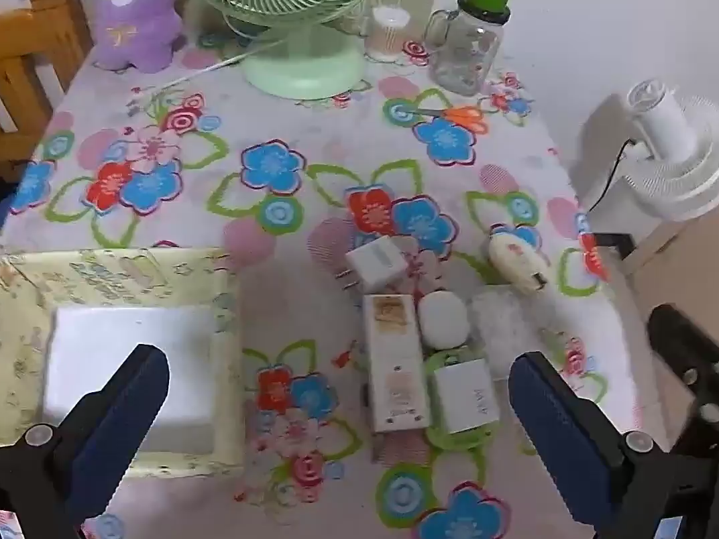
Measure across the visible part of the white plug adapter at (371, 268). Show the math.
Physical span: about 4.4 cm
Endpoints: (359, 247), (383, 288)
Span in the image = sqrt((383 - 359)^2 + (288 - 247)^2) = 48 px
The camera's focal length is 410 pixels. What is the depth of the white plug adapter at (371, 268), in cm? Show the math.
Distance from the camera = focal length * physical span / span in the image = 410 * 4.4 / 48 = 37.6 cm
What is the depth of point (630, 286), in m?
1.271
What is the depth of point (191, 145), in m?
0.457
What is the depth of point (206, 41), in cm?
57.6
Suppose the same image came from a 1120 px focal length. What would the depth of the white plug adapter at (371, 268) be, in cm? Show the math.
Distance from the camera = focal length * physical span / span in the image = 1120 * 4.4 / 48 = 102.7 cm
